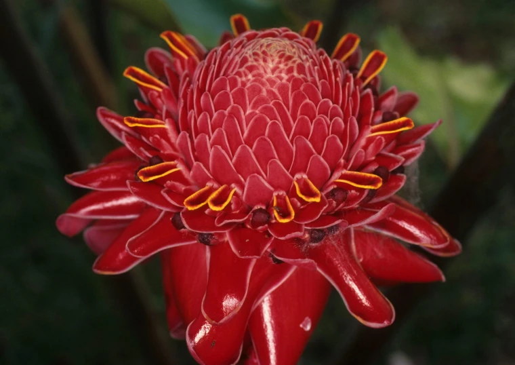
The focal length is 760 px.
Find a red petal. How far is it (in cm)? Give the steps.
Location: (352, 281)
Edge pixels: (322, 241), (384, 326)
Size in pixels = √((384 − 322)² + (326 − 241)²) = 105 px
Real size ≈ 3.0 cm
Distance = focal length × real size ÷ size in pixels = 760 × 3.0 ÷ 105 = 21.7 cm
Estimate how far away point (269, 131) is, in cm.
22.2
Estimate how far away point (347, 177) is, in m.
0.223
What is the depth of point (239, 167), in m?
0.223
